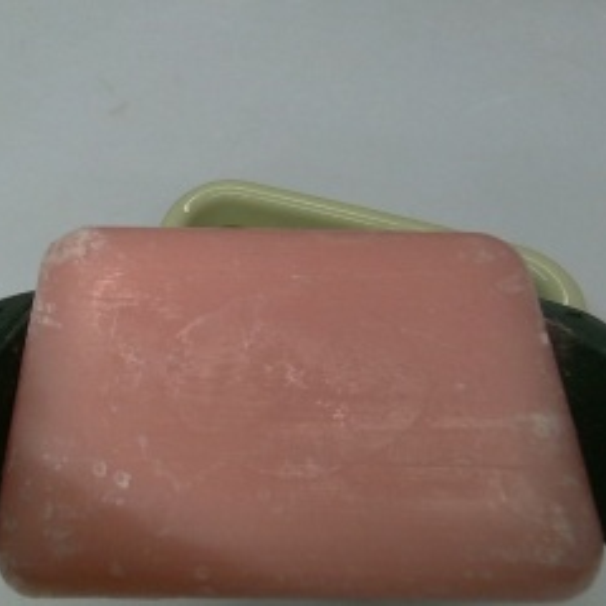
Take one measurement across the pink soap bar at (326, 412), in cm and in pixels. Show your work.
Actual size ~ 7.1 cm
Edges: (17, 410), (570, 415)
Apparent size = sqrt((570 - 17)**2 + (415 - 410)**2) = 553 px
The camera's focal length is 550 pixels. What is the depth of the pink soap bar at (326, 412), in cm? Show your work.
Distance from the camera = focal length * actual size / apparent size = 550 * 7.1 / 553 = 7.1 cm
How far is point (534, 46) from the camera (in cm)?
23.1
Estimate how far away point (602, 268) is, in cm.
17.8
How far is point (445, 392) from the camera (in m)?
0.070
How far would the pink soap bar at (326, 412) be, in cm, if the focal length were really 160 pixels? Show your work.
Distance from the camera = focal length * actual size / apparent size = 160 * 7.1 / 553 = 2.1 cm
